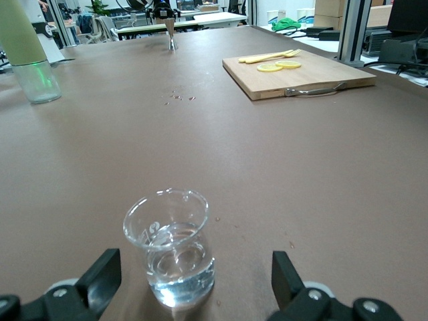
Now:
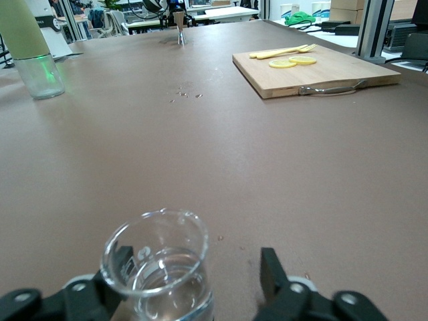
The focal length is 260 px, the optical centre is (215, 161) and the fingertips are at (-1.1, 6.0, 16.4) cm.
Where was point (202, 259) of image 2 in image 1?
[202, 225]
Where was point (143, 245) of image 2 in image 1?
[153, 220]
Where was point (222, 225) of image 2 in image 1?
[218, 208]
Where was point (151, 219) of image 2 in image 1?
[160, 197]
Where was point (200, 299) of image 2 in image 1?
[201, 265]
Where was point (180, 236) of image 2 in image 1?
[184, 212]
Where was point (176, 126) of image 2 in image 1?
[172, 126]
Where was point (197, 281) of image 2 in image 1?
[199, 250]
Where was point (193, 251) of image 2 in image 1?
[196, 224]
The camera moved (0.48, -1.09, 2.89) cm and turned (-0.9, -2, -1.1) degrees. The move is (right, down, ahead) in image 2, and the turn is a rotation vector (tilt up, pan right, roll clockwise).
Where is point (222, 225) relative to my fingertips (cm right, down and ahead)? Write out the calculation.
Match in image 1: (218, 208)
Lens distortion: small
With the camera's turn undone = (218, 208) rotated by (0.9, 2, 1.1) degrees = (226, 204)
Disparity in y = 204 - 225 = -21 px
Pixels from centre = 204 - 161 = 43 px
Depth = (focal length × move down - pixels from centre × move ahead) / disparity = (260 × (-1.09) - 43 × 2.89) / (-21) = (-283.4 - 124.27) / (-21) = -407.67 / (-21) = 19.4 cm
Right of the camera = (x - centre x) × depth / focal length = (222 - 215) × 19.4 / 260 = 0.5 cm
Down from the camera = (y - centre y) × depth / focal length = (225 - 161) × 19.4 / 260 = 4.8 cm
From the fingertips = (right, down, depth) - fingertips = (0.5, 4.8, 19.4) - (-1.1, 6.0, 16.4) = (1.6, -1.2, 3.0) cm
Between the fingers? no
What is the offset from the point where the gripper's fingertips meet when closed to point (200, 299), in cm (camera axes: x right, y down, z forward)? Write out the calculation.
Match in image 1: (201, 265)
Lens distortion: small
With the camera's turn undone = (201, 265) rotated by (0.9, 2, 1.1) degrees = (208, 260)
Disparity in y = 260 - 299 = -39 px
Pixels from centre = 260 - 161 = 99 px
Depth = (focal length × move down - pixels from centre × move ahead) / disparity = (260 × (-1.09) - 99 × 2.89) / (-39) = (-283.4 - 286.11) / (-39) = -569.51 / (-39) = 14.6 cm
Right of the camera ≈ -0.9 cm
Down from the camera ≈ 7.9 cm
From the fingertips = (right, down, depth) - fingertips = (-0.9, 7.9, 14.6) - (-1.1, 6.0, 16.4) = (0.2, 1.9, -1.8) cm
Between the fingers? maybe
